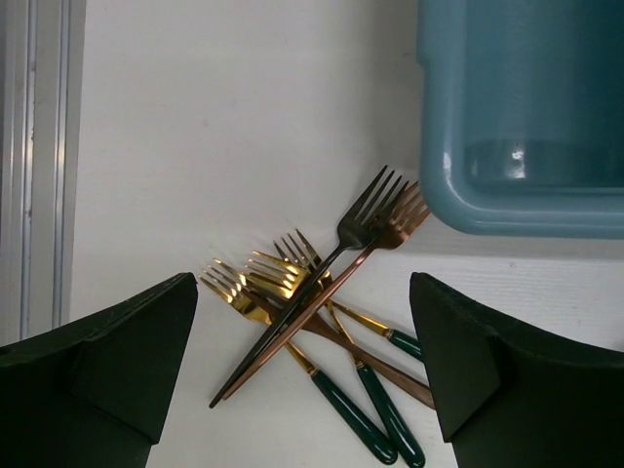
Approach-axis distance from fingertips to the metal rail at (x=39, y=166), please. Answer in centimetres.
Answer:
roughly 16.7 cm
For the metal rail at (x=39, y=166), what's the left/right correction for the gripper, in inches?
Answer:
left 8.9 in
